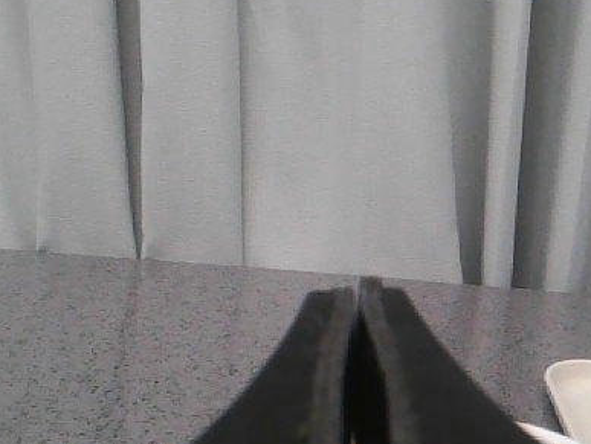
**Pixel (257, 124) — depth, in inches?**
25.3

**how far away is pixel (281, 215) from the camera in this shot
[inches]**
25.7

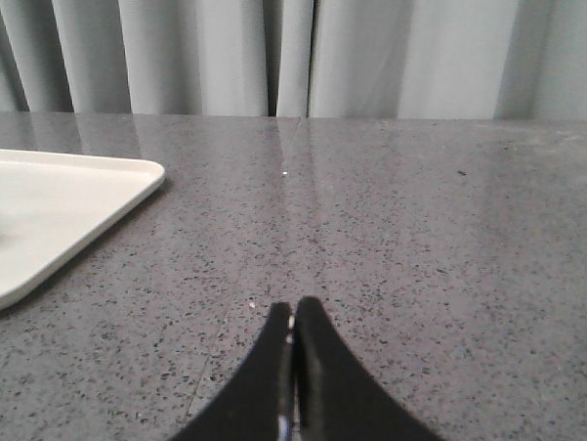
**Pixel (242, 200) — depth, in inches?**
15.5

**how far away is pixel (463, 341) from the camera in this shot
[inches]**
9.5

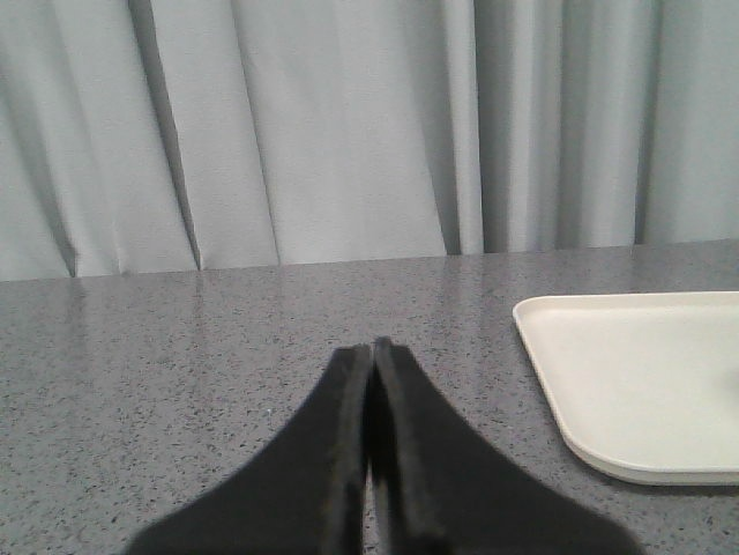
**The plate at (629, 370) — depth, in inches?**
14.1

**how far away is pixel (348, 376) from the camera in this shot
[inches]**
4.1

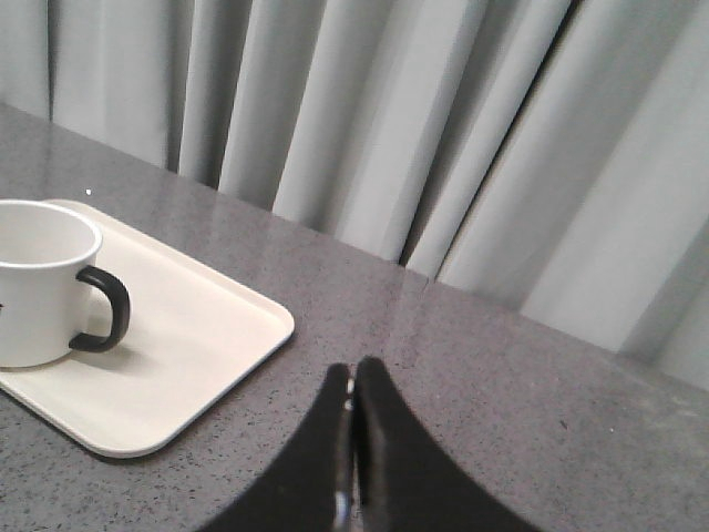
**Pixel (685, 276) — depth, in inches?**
24.8

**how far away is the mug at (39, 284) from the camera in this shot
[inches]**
13.7

